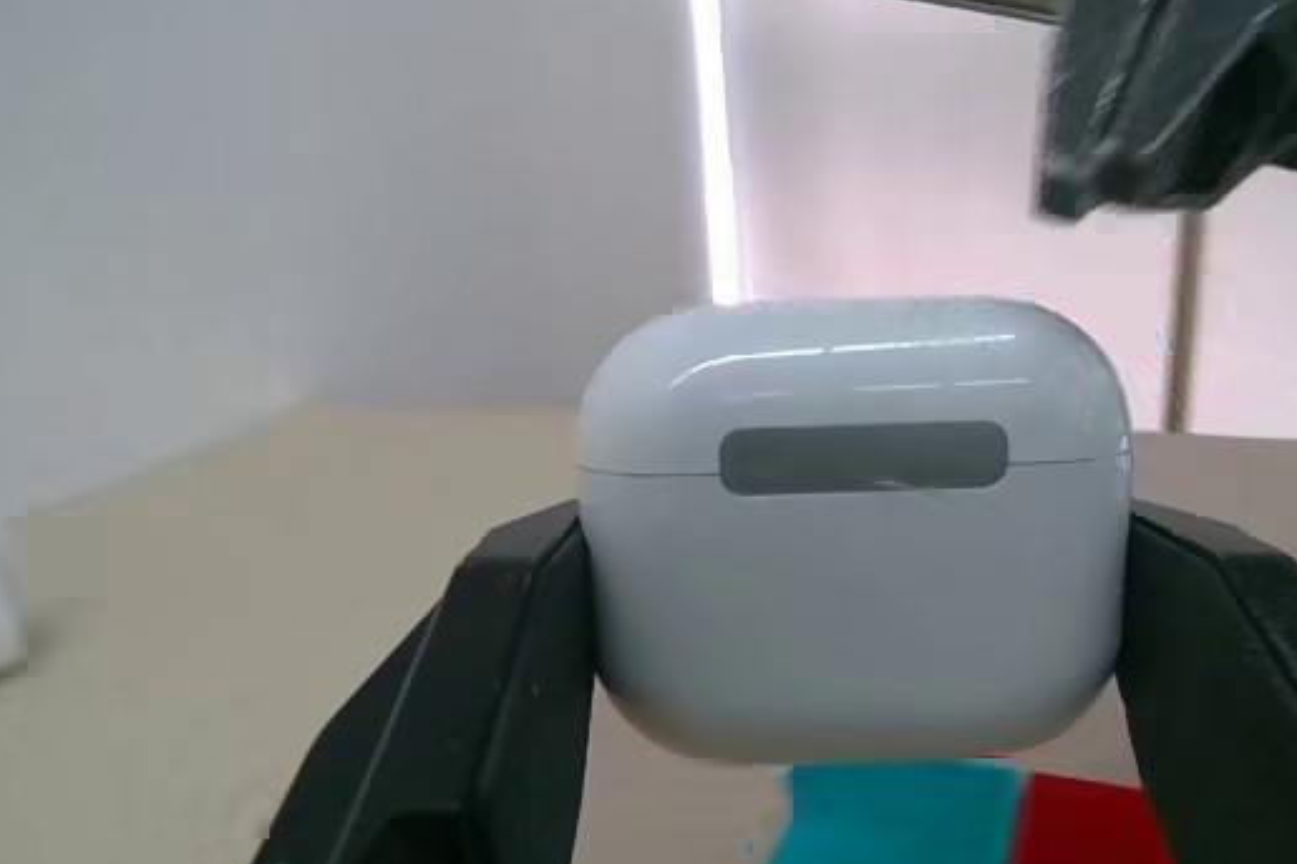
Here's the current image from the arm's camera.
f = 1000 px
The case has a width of 4.8cm.
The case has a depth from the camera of 8.7cm.
